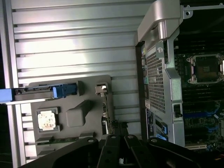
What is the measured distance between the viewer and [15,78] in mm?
369

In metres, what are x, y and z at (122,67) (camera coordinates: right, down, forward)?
(0.029, -0.048, 0.370)

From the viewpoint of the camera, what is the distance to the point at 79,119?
226mm

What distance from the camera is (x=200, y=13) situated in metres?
0.22

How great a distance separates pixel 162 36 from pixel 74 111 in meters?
0.18

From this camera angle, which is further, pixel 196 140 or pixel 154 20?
pixel 196 140

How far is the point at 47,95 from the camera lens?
21.6 centimetres

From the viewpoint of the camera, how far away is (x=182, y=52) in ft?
1.15

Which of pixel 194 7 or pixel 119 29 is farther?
pixel 119 29

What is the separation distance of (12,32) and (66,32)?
0.14 m

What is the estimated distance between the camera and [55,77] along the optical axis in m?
0.37

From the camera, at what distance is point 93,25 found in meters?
0.37

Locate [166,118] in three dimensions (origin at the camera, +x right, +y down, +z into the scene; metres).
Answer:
(0.092, 0.055, 0.229)

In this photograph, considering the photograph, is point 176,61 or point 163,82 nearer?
point 163,82

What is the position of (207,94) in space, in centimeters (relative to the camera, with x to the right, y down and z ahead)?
(25.0, 2.2, 35.5)

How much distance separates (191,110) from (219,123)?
0.08m

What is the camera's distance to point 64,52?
0.37 m

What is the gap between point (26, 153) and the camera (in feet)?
1.23

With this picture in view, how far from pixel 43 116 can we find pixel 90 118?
0.397 feet

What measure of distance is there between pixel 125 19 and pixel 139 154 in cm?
35.9

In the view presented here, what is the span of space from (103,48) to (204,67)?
270mm
